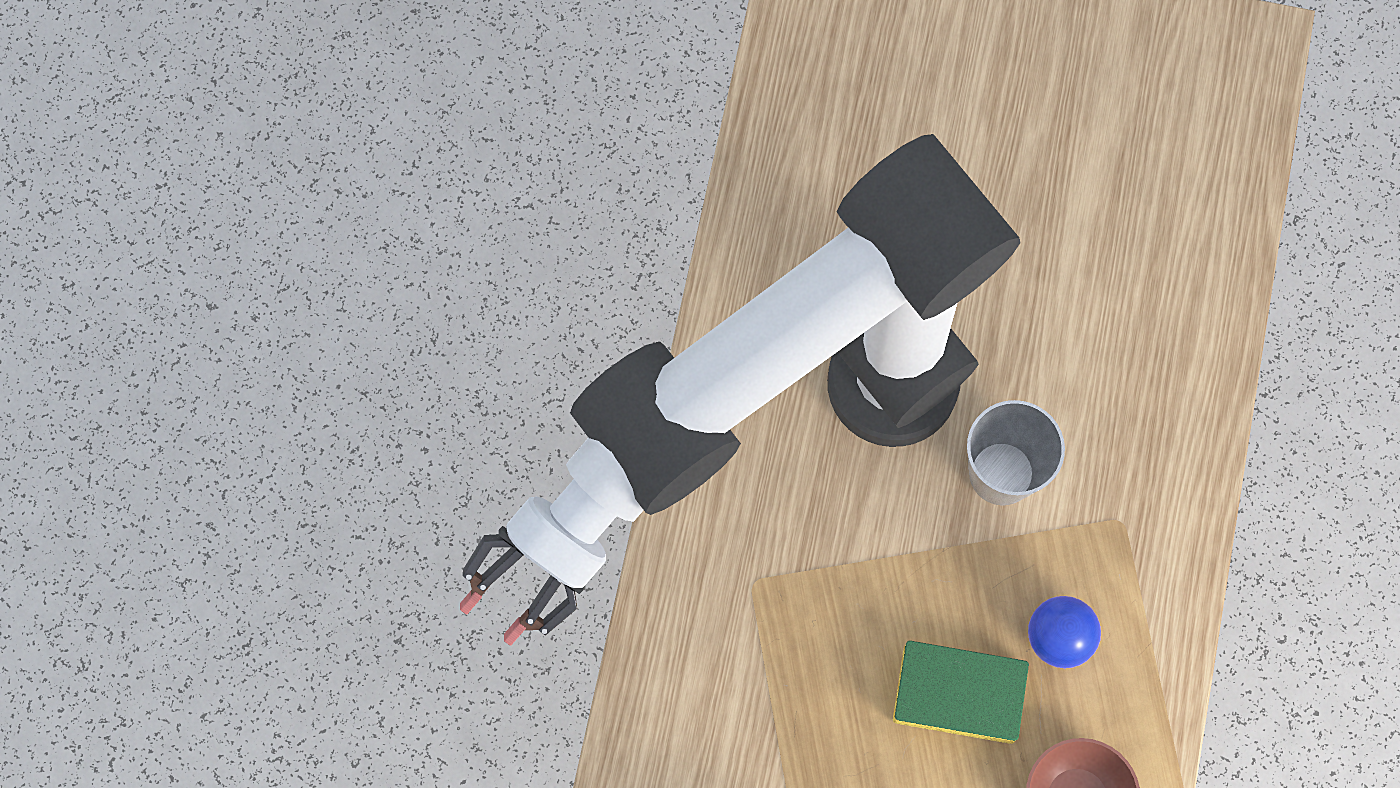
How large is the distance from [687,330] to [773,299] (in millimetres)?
459

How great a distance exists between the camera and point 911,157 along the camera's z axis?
1731mm

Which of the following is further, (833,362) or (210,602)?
(210,602)

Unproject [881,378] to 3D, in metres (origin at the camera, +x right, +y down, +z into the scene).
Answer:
(0.164, -0.014, 2.088)

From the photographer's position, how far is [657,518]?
2.20 meters

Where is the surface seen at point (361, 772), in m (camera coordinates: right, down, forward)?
(-0.406, 0.454, 2.764)

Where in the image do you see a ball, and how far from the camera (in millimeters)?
(1064, 632), 2106 millimeters

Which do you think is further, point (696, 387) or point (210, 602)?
point (210, 602)

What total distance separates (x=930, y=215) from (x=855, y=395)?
498mm

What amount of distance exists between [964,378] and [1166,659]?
1.077 feet

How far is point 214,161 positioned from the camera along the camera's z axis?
2.97 m

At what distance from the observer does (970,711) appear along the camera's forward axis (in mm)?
2123

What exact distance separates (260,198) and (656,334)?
540 millimetres

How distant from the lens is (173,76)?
9.836 ft

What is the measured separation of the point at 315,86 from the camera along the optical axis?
9.822ft

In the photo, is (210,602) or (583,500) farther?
(210,602)

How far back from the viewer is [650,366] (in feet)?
6.10

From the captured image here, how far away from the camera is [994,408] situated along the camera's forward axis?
2.12 metres
